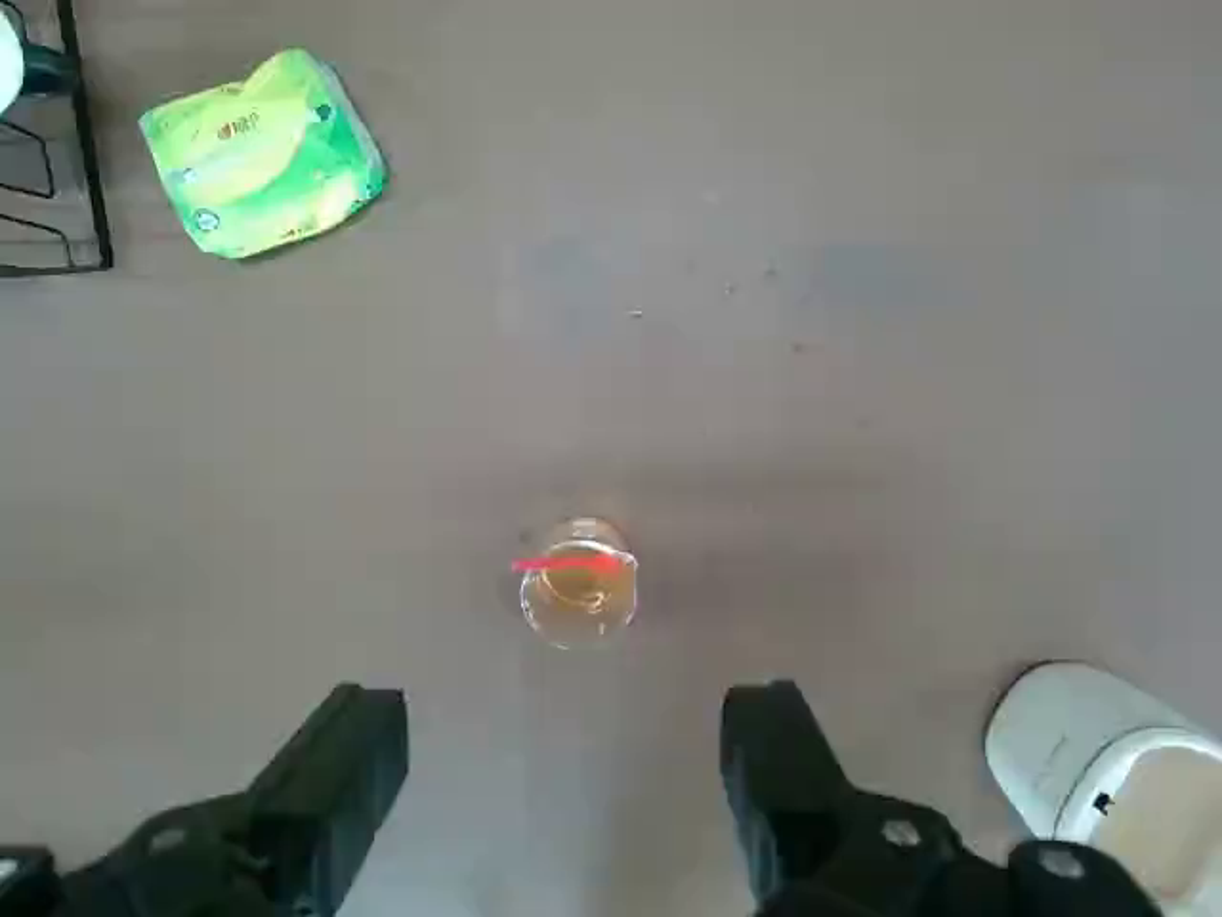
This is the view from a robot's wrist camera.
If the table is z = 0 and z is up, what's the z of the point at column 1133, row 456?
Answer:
It's 0 millimeters up.
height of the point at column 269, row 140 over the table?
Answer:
Its height is 50 millimeters.
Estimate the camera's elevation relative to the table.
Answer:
The camera is at 570 millimeters.
